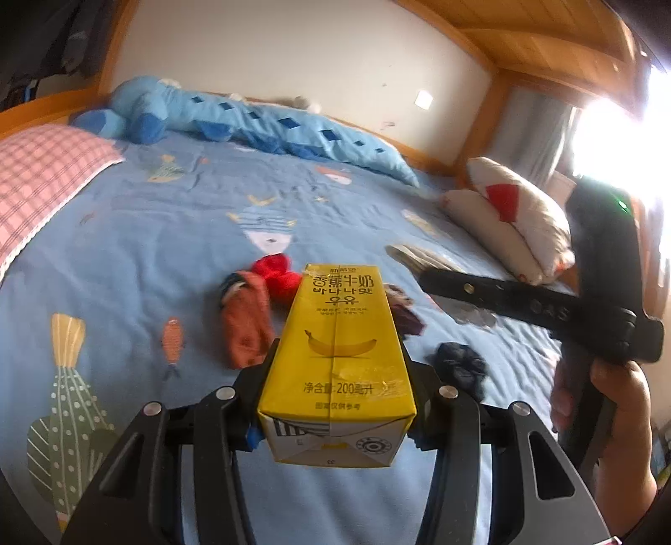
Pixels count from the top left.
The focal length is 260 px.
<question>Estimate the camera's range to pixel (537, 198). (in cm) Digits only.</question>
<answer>67.4</answer>
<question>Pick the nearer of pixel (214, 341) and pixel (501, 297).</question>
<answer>pixel (501, 297)</answer>
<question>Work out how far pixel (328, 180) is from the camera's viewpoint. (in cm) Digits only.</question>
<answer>77.1</answer>
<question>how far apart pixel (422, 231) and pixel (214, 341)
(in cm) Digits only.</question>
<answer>63.3</answer>
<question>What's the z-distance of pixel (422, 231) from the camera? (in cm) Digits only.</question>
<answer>69.5</answer>
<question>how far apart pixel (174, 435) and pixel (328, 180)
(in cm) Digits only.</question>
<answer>80.1</answer>
